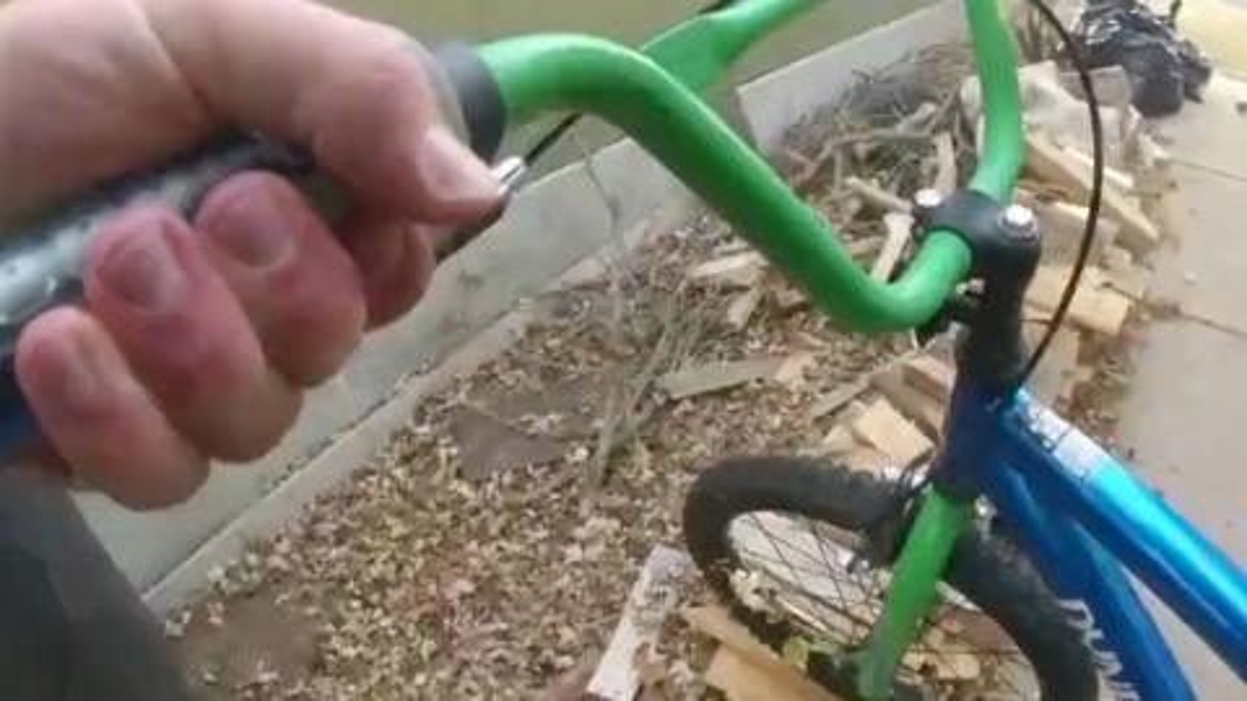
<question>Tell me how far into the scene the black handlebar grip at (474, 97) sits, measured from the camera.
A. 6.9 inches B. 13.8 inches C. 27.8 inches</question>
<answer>C</answer>
